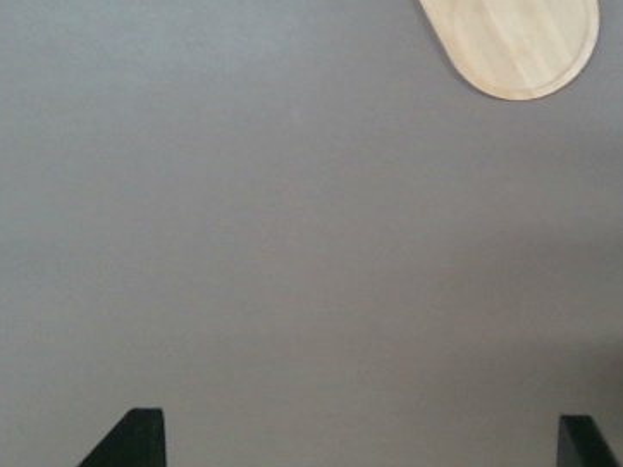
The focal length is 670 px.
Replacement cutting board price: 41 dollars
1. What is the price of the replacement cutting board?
41 dollars
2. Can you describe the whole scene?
A plain greyish surface fills most of the view and is largely empty. Part of a pale wooden item with a rounded end, which looks like a board, comes in at the top right. Two dark gripper tips show at the bottom left and bottom right.
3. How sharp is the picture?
It is a little soft and grainy, without much fine detail.
4. distance camera the point located at 513,4
54.9 centimetres.
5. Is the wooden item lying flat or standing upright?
Lying flat
